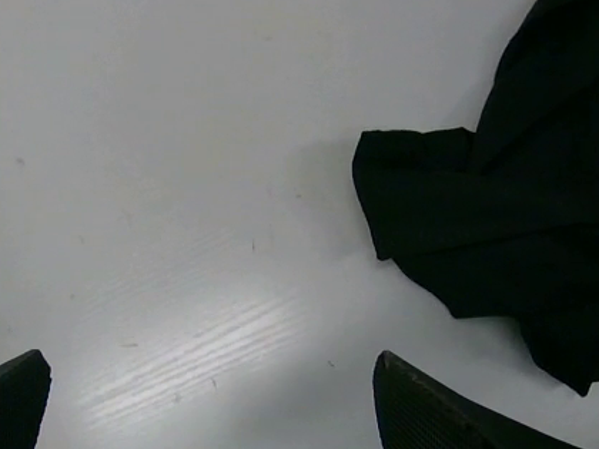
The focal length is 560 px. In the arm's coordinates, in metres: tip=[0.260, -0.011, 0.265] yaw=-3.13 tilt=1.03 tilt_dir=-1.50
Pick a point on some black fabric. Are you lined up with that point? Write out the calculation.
Black fabric: at (541, 220)
Where the gripper would land if lowered straight down: (256, 371)
Offset right in the image ≈ 0.187 m
Offset up in the image ≈ 0.097 m
Image right, in the arm's axes = (cos(yaw), sin(yaw)) = (cos(-3.13), sin(-3.13)) = (-1.000, -0.012)
Image up, in the arm's axes = (-sin(yaw), cos(yaw)) = (0.012, -1.000)
Move = offset right × image right + offset up × image up = 0.187 × (-1.000, -0.012) + 0.097 × (0.012, -1.000) = (-0.186, -0.099) m
Target = tip + move = (0.260, -0.011) + (-0.186, -0.099) = (0.074, -0.110) m
Length of the move = √((-0.186)² + (-0.099)²) = 0.211 m
Lined up (within 0.02 m)? 0.211 ≥ 0.02, so no
